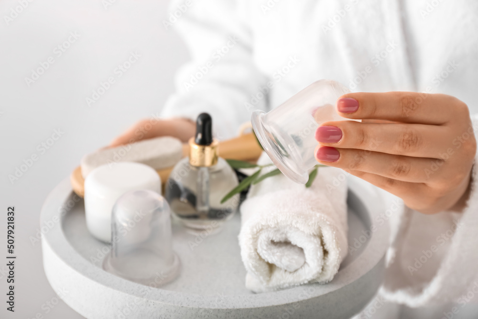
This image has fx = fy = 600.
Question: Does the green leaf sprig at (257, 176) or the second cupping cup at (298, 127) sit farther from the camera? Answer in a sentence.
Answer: Between the green leaf sprig at (257, 176) and the second cupping cup at (298, 127), the object deeper in the scene is the green leaf sprig.

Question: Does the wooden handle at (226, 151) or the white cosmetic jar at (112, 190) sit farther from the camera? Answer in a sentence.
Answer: Between the wooden handle at (226, 151) and the white cosmetic jar at (112, 190), the object deeper in the scene is the wooden handle.

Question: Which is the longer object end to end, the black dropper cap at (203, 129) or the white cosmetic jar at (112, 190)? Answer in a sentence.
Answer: In reality, between the black dropper cap at (203, 129) and the white cosmetic jar at (112, 190), the bigger object is the white cosmetic jar.

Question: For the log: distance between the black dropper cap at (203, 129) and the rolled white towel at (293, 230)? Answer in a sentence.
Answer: The distance from the black dropper cap at (203, 129) to the rolled white towel at (293, 230) is 10.9 cm.

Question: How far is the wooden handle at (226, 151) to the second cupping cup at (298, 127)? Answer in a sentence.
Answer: The straight-line distance between the wooden handle at (226, 151) and the second cupping cup at (298, 127) is 15.8 cm.

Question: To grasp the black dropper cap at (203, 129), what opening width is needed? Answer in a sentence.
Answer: The real width of the black dropper cap at (203, 129) is roughly 1.2 cm.

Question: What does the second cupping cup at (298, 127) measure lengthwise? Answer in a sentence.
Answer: In real life, the second cupping cup at (298, 127) is about 6.6 cm long.

